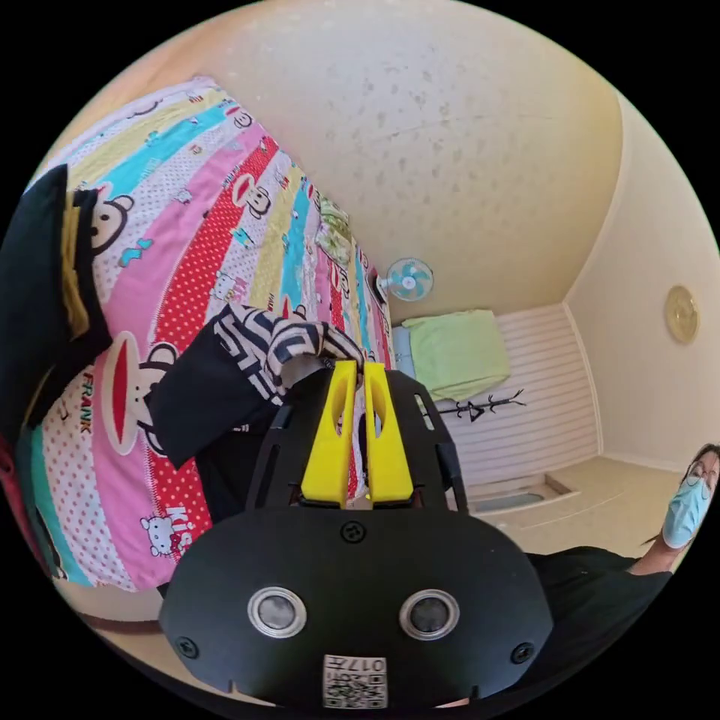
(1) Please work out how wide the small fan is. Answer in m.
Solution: 0.33 meters
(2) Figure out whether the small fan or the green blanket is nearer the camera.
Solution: The small fan
